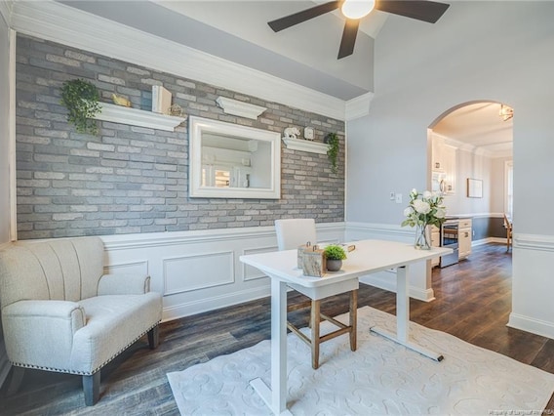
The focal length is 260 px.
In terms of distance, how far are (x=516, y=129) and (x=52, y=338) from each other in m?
3.93

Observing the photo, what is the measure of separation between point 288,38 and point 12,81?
2387mm

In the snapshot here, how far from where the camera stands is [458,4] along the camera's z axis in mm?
2748

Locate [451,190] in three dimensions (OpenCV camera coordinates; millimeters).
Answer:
(3824, -375, 5673)

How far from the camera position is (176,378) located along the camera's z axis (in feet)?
5.69

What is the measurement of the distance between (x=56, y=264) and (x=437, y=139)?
20.8 feet

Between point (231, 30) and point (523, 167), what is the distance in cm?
298

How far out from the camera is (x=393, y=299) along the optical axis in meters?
3.16

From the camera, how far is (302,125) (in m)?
3.57

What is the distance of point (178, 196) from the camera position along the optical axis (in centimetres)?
265

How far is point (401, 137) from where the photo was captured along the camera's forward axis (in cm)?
335

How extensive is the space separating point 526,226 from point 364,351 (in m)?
1.91

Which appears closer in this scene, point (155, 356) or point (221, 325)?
point (155, 356)

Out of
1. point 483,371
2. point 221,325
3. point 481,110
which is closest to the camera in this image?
point 483,371

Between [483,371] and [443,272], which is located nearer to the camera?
[483,371]

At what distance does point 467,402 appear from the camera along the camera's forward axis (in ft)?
4.94

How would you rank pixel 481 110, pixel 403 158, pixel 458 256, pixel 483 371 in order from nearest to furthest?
pixel 483 371, pixel 403 158, pixel 481 110, pixel 458 256

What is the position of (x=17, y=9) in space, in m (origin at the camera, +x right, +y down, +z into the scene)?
(-1.92, -1.47, 1.97)

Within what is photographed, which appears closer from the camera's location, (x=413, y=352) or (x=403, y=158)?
(x=413, y=352)

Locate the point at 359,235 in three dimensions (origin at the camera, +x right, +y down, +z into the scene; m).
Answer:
(1.23, 0.41, 3.88)

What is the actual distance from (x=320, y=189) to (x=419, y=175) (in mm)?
1275

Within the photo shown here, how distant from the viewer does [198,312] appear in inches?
109

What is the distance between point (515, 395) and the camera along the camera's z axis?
1.55 m
